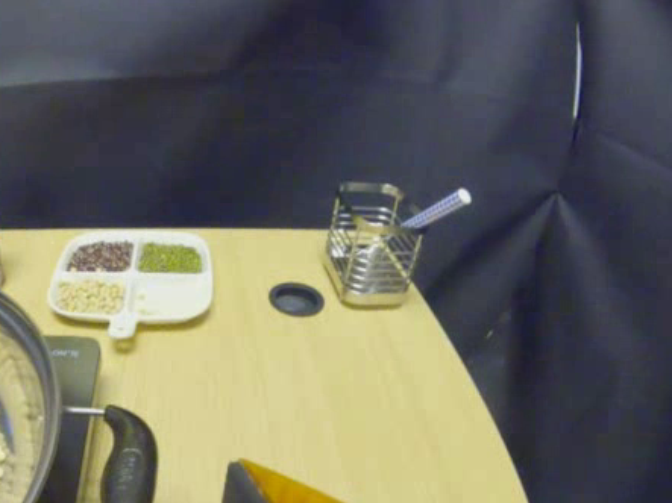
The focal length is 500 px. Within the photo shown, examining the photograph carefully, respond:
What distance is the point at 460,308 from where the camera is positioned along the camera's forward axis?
0.858 m

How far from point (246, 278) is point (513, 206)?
20.28 inches

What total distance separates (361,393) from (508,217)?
54.0 cm

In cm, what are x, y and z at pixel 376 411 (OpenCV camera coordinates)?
(3.9, 12.9, 35.0)

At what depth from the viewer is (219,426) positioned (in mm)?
307

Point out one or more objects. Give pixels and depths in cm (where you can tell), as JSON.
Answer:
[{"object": "divided dish", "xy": [132, 278], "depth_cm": 42.8}, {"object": "wire holder", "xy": [373, 247]}]

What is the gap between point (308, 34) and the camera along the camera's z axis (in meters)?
0.589

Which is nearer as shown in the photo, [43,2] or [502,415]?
[43,2]

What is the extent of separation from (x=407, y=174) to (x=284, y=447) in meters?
0.515

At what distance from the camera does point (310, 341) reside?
406mm

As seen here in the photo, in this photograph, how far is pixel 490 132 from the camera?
71.1 centimetres

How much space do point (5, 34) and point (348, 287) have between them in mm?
540

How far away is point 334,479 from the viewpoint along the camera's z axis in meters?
0.288

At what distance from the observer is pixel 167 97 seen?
57.7 cm

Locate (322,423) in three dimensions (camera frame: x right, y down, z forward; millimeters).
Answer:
(-2, 134, 329)

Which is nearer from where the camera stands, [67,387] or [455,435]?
[67,387]

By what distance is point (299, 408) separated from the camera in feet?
1.108

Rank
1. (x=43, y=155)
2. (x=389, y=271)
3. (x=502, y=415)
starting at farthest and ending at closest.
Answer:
(x=502, y=415) → (x=43, y=155) → (x=389, y=271)
